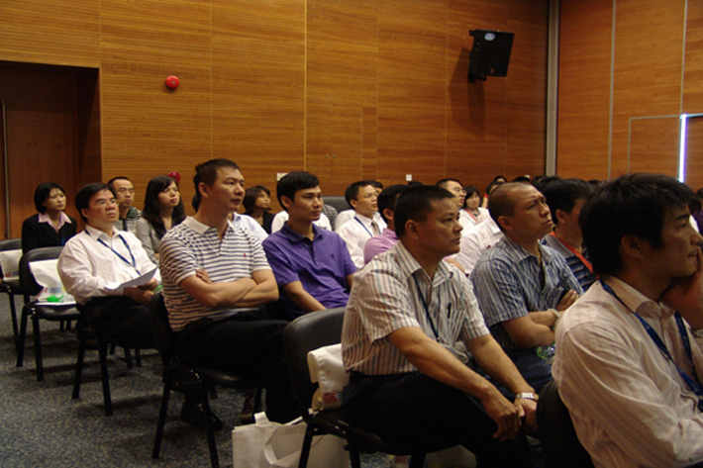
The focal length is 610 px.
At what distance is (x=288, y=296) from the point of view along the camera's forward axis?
10.2 feet

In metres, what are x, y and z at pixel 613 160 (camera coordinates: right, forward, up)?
(4.47, 10.45, 1.25)

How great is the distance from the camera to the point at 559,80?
36.5ft

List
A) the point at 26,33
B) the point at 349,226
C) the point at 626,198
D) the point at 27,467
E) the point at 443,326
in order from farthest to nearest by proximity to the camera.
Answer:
1. the point at 26,33
2. the point at 349,226
3. the point at 27,467
4. the point at 443,326
5. the point at 626,198

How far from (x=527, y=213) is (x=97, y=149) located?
6129mm

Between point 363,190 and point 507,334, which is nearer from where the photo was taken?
point 507,334

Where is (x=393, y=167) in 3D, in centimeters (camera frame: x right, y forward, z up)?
(66, 961, 104)

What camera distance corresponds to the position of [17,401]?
3486mm

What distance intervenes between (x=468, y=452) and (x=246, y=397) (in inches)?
56.9

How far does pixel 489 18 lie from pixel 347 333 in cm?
974

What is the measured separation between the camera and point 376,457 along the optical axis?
2729 mm

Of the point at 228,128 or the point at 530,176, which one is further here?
the point at 530,176

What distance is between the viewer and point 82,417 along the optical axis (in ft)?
10.7

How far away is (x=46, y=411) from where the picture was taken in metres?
3.33

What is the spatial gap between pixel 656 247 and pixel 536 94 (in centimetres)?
1046

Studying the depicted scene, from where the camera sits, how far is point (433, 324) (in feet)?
6.46

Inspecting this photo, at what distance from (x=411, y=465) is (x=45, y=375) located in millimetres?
3002

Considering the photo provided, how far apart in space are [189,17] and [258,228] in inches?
162

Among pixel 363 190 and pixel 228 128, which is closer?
pixel 363 190

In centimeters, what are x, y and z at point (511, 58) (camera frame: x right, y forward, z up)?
(282, 1077, 309)

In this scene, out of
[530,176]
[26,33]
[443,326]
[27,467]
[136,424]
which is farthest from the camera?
[530,176]

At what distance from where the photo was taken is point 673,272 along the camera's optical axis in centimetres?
139

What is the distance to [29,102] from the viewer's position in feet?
24.4
